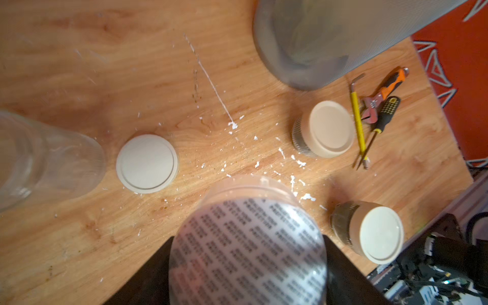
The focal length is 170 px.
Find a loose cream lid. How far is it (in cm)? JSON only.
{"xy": [147, 164], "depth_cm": 24.7}
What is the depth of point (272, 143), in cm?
31.9
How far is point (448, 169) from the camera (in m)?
0.436
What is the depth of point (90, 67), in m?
0.259
